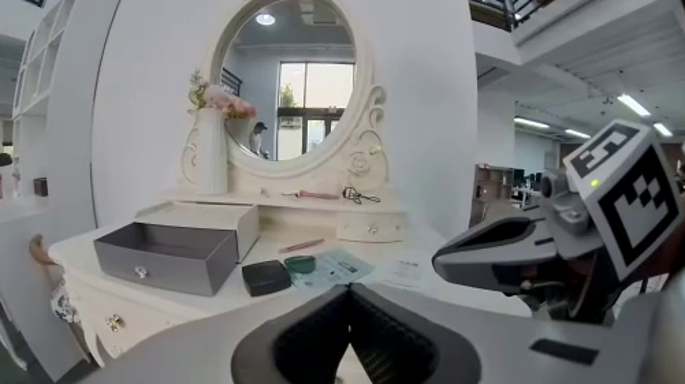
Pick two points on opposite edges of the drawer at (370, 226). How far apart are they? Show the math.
Actual size ≈ 16.7 cm
Edge pixels: (337, 226), (405, 226)
Apparent size = 405 - 337 = 68 px
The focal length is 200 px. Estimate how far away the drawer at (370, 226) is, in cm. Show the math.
Depth = focal length * actual size / apparent size = 200 * 16.7 / 68 = 49.1 cm
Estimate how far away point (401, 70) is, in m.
0.56
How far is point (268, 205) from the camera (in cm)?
48.3
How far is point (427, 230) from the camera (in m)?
0.59
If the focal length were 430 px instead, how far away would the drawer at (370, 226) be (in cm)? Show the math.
Depth = focal length * actual size / apparent size = 430 * 16.7 / 68 = 105.6 cm
